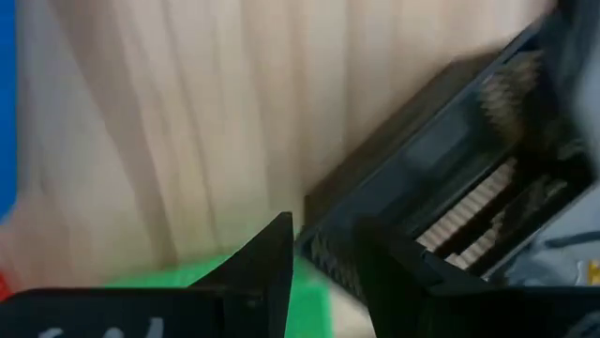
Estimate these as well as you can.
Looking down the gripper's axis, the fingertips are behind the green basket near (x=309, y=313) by 2.2 inches.
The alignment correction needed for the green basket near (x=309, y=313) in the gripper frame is 0.2 inches to the left and 3.9 inches down.
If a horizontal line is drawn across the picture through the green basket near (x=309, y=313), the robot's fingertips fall above it.
